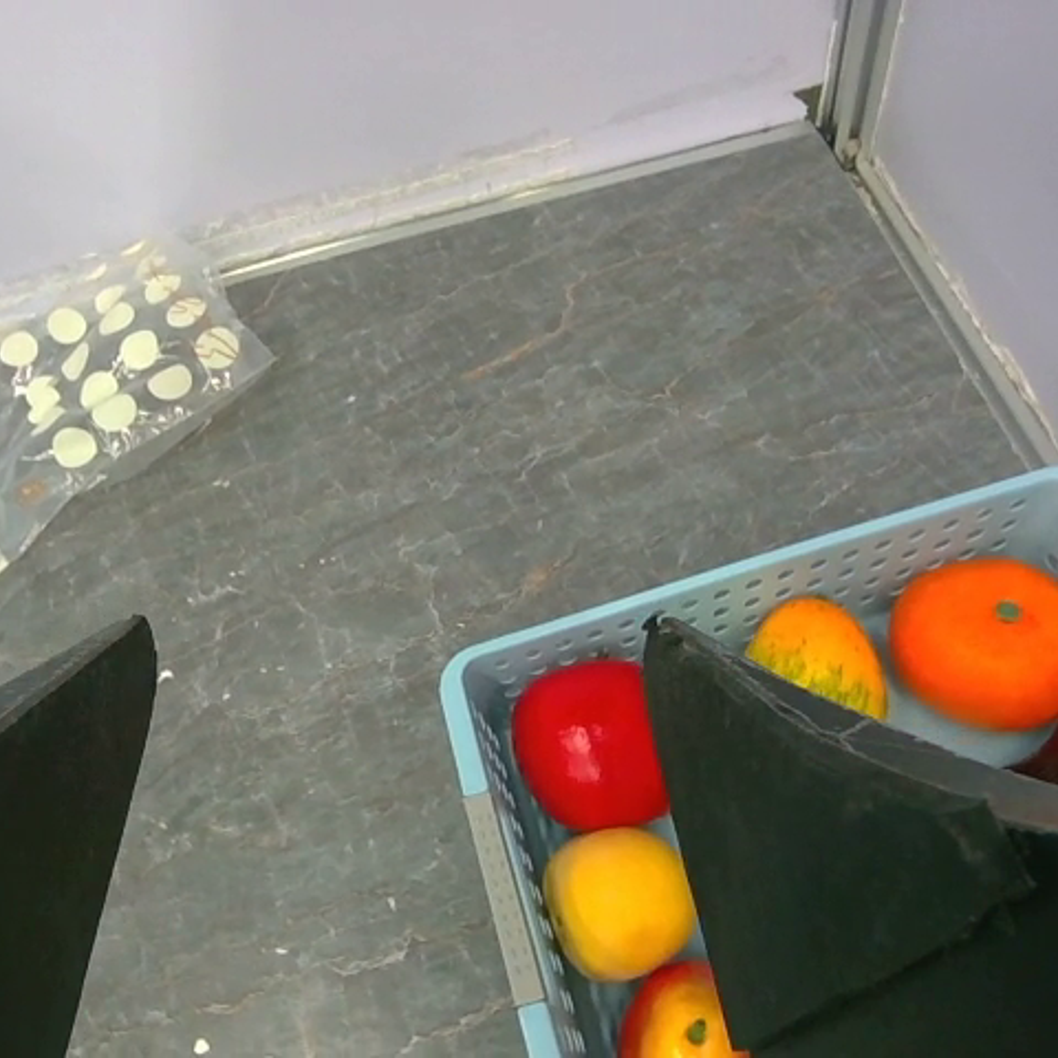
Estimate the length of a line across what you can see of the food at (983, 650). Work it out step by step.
Actual size: about 7.4 cm
Edges: (930, 704), (1055, 580)
Apparent size = sqrt((1055 - 930)^2 + (704 - 580)^2) = 176 px
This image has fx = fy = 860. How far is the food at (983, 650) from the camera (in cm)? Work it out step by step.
Distance = focal length * actual size / apparent size = 860 * 7.4 / 176 = 36.2 cm
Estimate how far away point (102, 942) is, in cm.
44.5
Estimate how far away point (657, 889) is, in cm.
34.0
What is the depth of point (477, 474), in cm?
54.4
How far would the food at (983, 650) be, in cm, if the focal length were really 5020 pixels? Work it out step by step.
Distance = focal length * actual size / apparent size = 5020 * 7.4 / 176 = 211.1 cm
